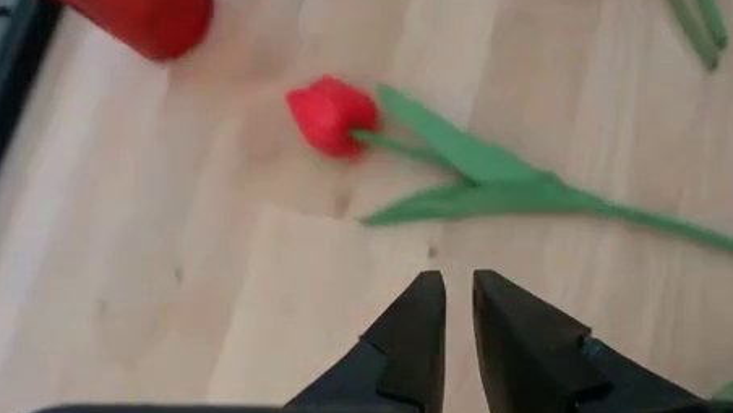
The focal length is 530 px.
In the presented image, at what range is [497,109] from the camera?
0.797ft

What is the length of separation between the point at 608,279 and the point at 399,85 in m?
0.136

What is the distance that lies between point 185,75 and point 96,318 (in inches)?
5.83

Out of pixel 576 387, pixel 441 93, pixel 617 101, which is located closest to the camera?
pixel 576 387

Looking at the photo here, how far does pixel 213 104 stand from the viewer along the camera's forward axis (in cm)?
30.8

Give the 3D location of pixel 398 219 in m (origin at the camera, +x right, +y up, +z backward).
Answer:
(0.015, -0.006, -0.243)

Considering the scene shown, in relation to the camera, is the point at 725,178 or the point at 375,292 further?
the point at 375,292

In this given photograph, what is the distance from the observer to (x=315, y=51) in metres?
0.291

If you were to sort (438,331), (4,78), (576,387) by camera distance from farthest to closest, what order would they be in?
(4,78) → (438,331) → (576,387)

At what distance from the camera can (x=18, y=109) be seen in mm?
365

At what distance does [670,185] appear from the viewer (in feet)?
0.677

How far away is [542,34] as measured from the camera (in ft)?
0.799

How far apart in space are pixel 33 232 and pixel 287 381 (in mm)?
201

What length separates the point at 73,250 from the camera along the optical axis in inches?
12.60

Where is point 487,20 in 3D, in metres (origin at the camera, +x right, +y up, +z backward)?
(0.060, 0.092, -0.257)

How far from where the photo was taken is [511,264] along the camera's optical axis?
22.3 centimetres

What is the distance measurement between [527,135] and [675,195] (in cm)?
6.6

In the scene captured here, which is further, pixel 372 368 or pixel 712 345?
pixel 712 345

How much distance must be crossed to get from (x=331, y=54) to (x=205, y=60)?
8.4 cm

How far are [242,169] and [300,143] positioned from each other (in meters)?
0.036

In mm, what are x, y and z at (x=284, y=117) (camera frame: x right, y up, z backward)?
(-43, 48, -287)

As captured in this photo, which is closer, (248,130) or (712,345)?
(712,345)

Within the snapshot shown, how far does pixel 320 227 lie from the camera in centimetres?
26.2
